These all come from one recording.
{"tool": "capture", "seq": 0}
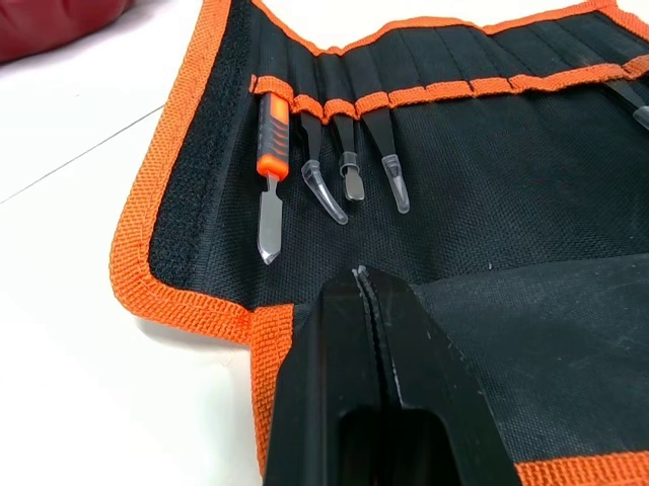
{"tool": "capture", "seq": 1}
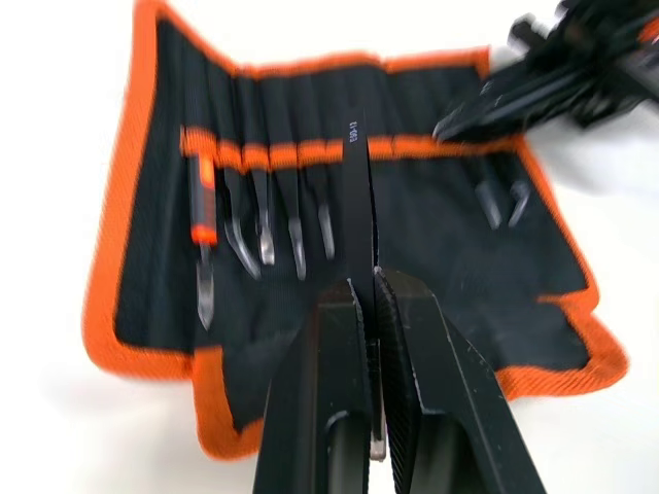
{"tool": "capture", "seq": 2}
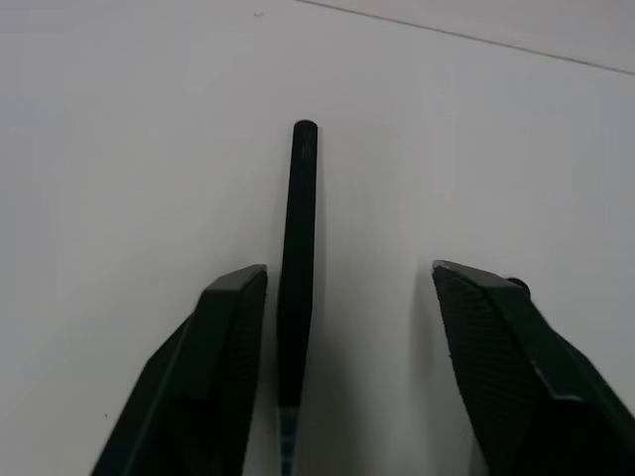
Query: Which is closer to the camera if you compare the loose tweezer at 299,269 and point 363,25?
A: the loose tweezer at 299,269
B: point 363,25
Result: A
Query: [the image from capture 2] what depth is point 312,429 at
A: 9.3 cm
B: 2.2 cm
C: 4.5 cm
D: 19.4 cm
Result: A
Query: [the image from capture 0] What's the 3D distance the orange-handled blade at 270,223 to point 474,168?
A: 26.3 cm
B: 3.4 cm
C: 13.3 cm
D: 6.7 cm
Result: D
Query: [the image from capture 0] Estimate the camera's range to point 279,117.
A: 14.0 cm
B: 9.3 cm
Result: A
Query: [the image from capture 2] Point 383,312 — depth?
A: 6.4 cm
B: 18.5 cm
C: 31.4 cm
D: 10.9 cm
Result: D
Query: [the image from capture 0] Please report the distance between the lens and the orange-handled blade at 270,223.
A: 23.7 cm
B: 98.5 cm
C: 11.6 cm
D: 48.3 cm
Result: C
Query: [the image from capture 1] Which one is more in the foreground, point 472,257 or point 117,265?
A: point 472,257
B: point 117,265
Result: B
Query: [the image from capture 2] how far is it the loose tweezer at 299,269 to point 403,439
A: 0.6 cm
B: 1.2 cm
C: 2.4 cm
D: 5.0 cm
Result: D
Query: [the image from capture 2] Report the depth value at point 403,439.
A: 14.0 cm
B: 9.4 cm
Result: B
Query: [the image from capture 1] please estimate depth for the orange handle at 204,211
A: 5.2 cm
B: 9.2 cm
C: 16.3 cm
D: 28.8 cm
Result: C
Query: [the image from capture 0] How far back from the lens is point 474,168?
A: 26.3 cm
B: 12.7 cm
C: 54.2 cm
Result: B
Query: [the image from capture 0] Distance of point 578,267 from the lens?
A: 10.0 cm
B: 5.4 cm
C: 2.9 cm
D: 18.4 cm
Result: A
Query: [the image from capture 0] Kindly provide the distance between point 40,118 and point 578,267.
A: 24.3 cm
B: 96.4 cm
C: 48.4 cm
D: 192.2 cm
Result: A
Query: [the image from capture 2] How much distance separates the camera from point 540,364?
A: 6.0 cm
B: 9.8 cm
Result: A
